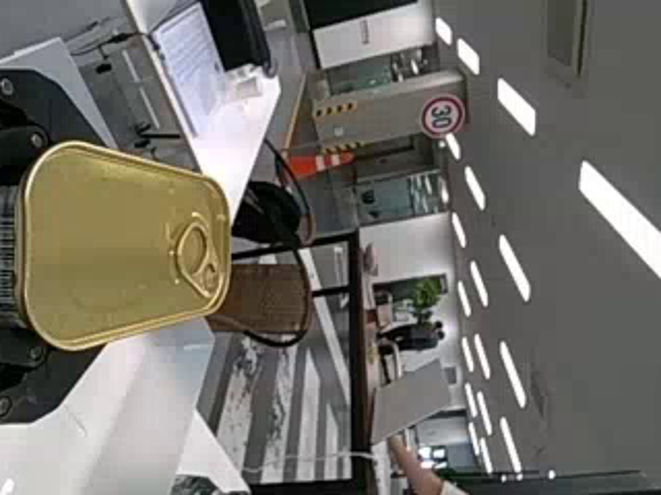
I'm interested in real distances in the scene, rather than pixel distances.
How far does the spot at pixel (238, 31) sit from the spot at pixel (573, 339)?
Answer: about 4.56 metres
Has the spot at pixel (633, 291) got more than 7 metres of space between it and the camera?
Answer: no
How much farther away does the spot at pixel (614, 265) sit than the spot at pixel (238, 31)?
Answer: about 2.37 metres
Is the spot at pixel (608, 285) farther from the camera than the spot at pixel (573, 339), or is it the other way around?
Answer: the spot at pixel (573, 339)
